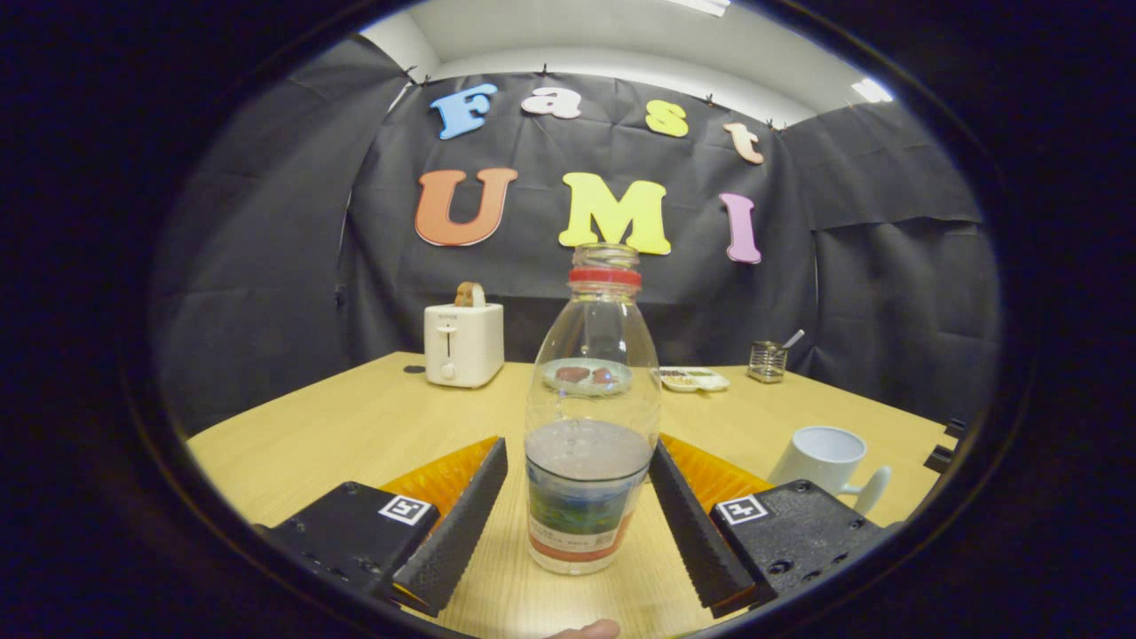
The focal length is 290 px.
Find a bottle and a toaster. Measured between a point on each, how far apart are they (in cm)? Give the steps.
Bottle: at (597, 387), depth ≈ 10.9 cm
Toaster: at (463, 329), depth ≈ 49.4 cm
Offset across the image ≈ 21.2 cm
Depth offset = 49.4 - 10.9 = 38.5 cm
Total distance = √(offset across the image² + depth offset²) = √(21.2² + 38.5²) = 44.0 cm
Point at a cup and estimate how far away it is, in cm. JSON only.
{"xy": [767, 353], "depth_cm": 63.7}
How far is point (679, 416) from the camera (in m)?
0.411
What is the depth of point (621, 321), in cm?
11.7
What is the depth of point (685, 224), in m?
0.866
